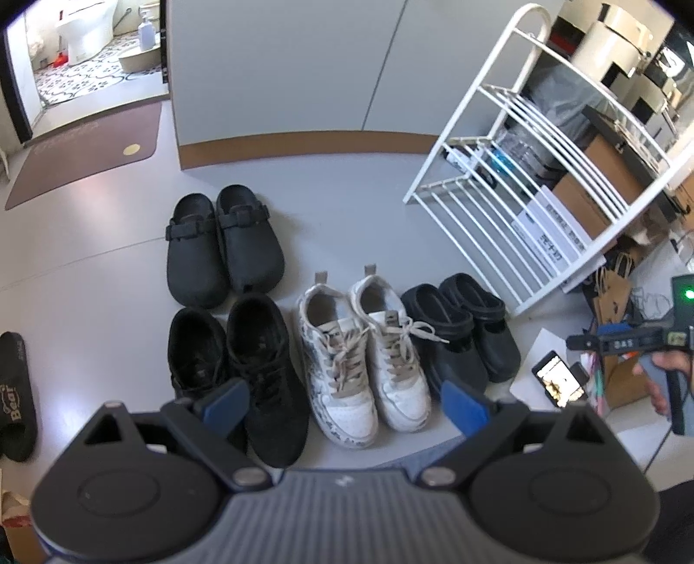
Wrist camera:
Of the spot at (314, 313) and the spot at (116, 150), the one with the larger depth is the spot at (116, 150).
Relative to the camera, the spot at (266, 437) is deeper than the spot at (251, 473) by thirty-seven centimetres.
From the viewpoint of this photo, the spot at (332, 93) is sixty-four centimetres away.
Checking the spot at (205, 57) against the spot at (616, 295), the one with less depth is the spot at (205, 57).
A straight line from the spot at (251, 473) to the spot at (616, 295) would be one hundred three centimetres long.
